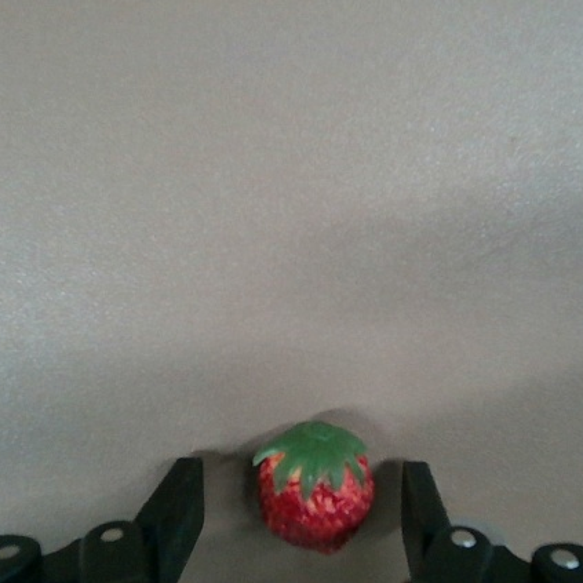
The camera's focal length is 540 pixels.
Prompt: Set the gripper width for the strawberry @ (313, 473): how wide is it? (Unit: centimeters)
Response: about 2.9 centimeters

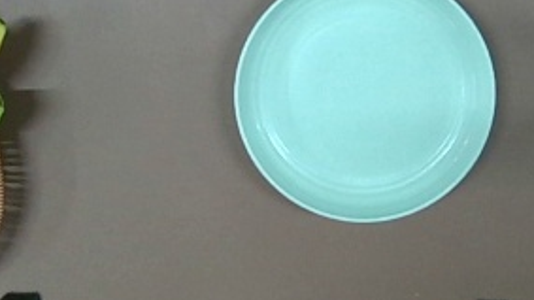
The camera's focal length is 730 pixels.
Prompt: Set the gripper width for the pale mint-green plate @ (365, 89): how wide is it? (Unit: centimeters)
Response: about 19.8 centimeters

